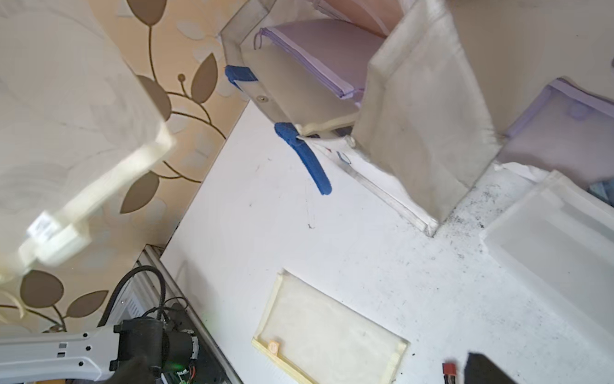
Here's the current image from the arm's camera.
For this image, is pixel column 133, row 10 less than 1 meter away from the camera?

Yes

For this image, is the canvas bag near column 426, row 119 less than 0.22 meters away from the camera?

No

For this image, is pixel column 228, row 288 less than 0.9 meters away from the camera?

Yes

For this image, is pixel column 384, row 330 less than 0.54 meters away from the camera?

Yes

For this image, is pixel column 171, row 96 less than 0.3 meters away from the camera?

No

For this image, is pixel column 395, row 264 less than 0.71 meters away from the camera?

Yes

